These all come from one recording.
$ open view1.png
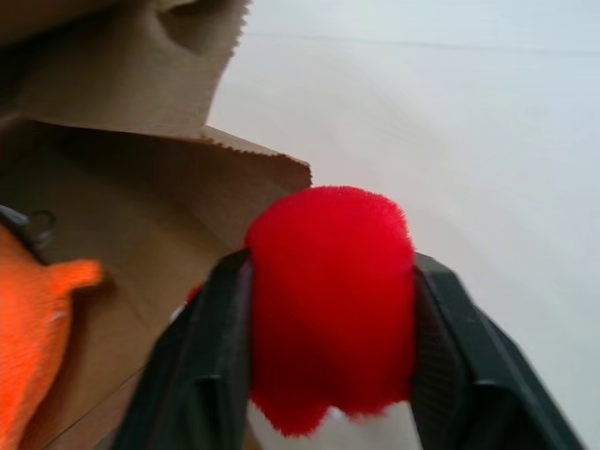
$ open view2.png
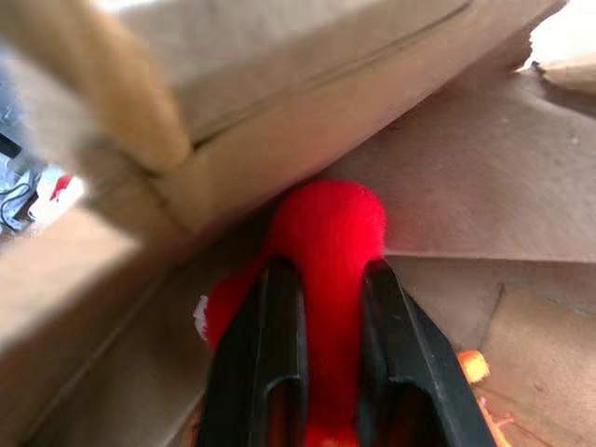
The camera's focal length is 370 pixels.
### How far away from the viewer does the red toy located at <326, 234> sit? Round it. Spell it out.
Three inches

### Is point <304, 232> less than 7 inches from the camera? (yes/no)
Yes

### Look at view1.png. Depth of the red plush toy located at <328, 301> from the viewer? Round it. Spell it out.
Three inches

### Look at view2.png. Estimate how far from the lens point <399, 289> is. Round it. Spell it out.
Three inches

